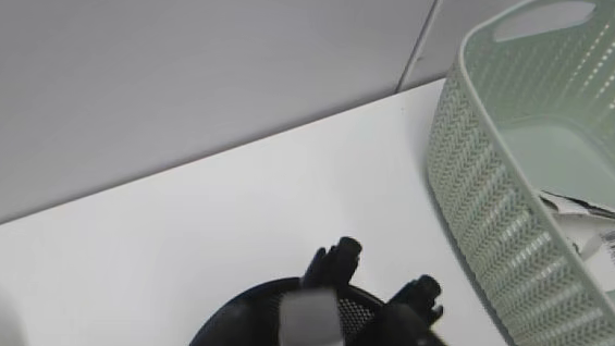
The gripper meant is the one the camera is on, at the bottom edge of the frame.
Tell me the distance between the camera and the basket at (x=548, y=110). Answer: 35.4 cm
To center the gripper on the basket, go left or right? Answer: Right
